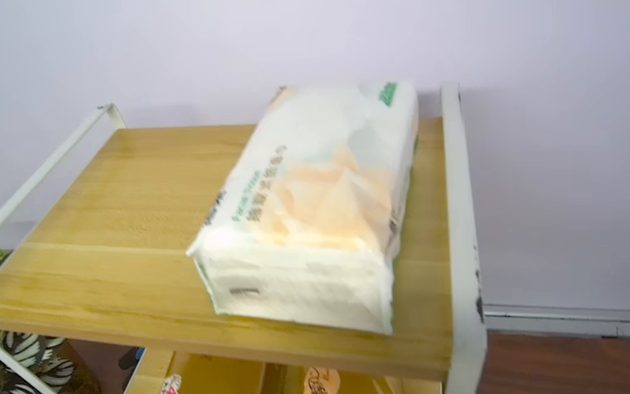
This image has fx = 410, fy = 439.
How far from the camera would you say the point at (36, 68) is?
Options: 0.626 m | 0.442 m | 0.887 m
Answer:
0.442 m
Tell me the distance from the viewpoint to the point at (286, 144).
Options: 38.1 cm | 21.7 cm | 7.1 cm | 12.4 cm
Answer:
21.7 cm
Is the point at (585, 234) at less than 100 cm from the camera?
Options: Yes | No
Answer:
Yes
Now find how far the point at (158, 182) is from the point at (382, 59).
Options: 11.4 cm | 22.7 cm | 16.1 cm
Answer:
22.7 cm
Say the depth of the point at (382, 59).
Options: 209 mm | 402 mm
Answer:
402 mm
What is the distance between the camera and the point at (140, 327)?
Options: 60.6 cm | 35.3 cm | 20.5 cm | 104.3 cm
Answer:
20.5 cm
